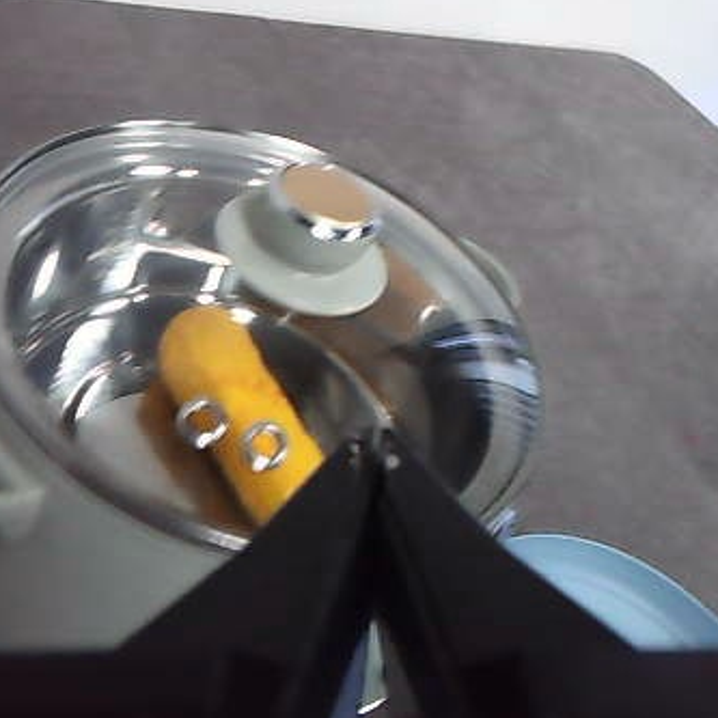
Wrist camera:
- the yellow-orange corn sideways distance from gripper: Left by 5.7 centimetres.
- forward TCP travel left to the yellow-orange corn: 26.0 centimetres.
